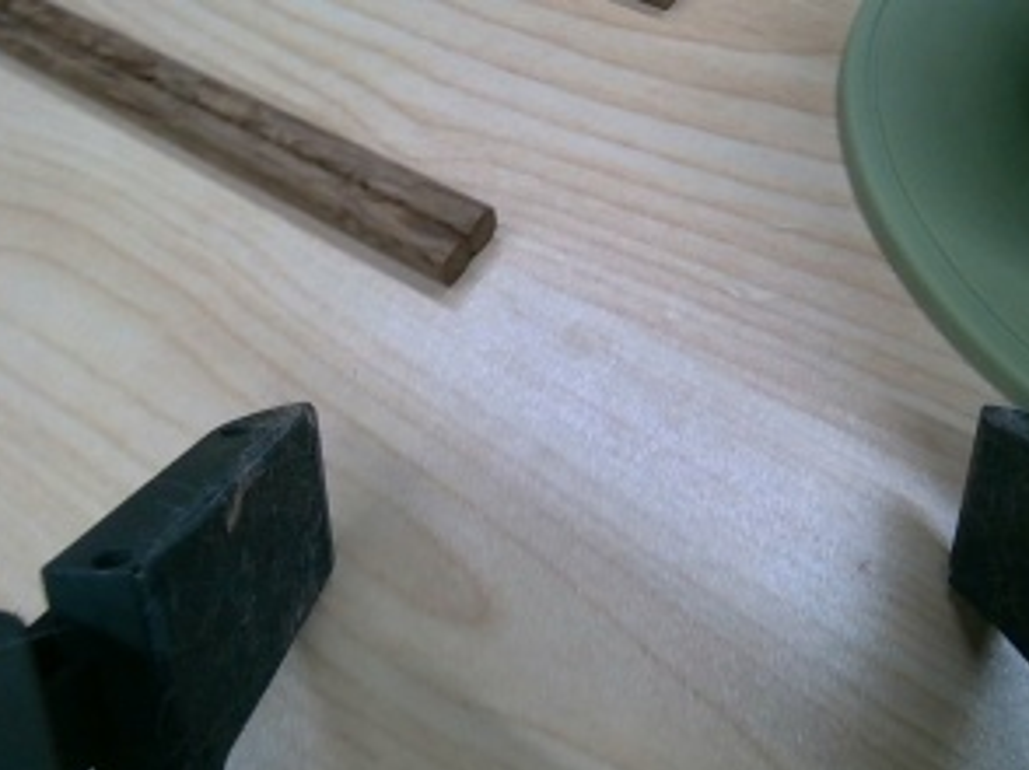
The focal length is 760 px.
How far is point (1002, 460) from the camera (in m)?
0.081
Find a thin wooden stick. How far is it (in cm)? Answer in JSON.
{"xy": [351, 187], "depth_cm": 12.2}
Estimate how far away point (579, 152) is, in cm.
13.3
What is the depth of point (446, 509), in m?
0.104
